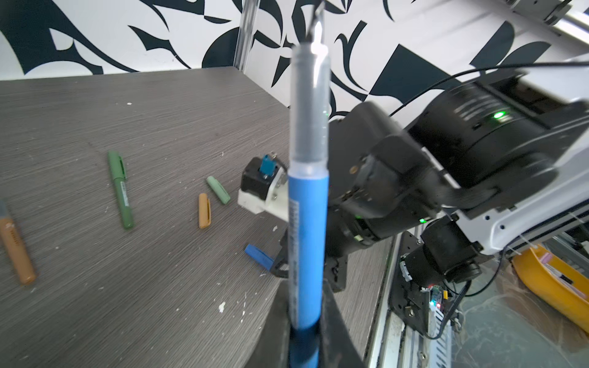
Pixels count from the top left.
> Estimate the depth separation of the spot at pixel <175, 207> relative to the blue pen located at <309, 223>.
26.1 cm
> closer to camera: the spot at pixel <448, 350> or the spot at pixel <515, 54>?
the spot at pixel <448, 350>
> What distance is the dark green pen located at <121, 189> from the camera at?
29.6 cm
